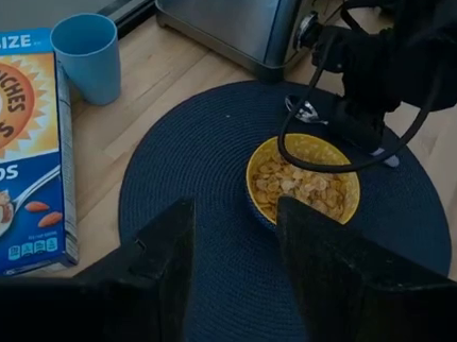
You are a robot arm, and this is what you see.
Q: Whats the length of the blue cup
[cm] Round it.
A: 11
Q: Does the blue cup stretch wider than 4 centimetres? (yes/no)
A: Yes
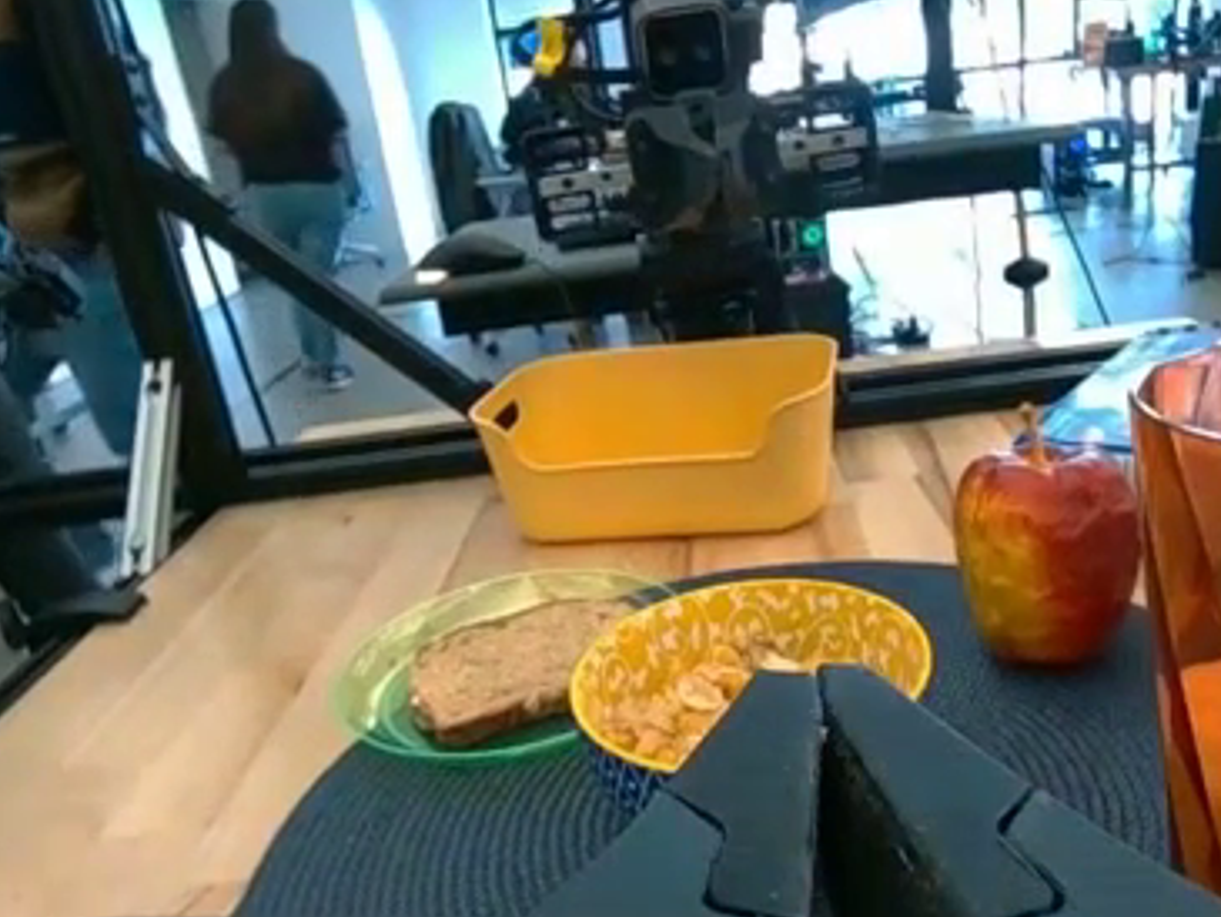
Q: Does the yellow tub stretch wider than 8 centimetres? (yes/no)
A: Yes
